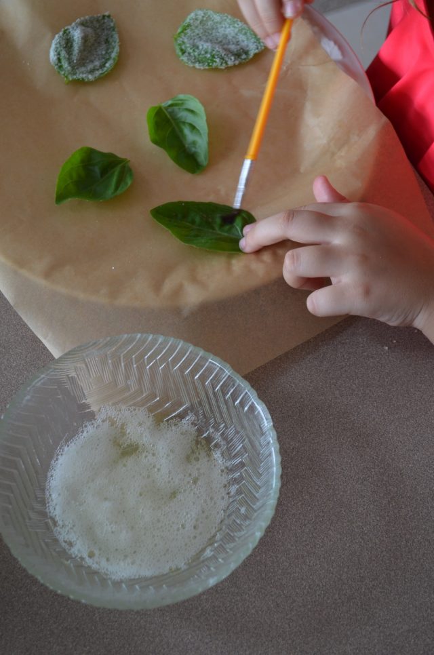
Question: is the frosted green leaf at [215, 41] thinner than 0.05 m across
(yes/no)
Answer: Yes

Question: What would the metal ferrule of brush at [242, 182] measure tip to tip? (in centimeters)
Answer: 2.5 cm

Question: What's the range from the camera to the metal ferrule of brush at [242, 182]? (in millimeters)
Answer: 428 mm

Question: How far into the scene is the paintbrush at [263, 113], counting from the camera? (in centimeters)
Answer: 41.7 cm

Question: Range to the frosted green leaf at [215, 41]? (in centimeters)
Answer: 46.6 cm

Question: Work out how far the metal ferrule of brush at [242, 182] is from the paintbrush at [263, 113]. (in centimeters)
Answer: 3.5 cm

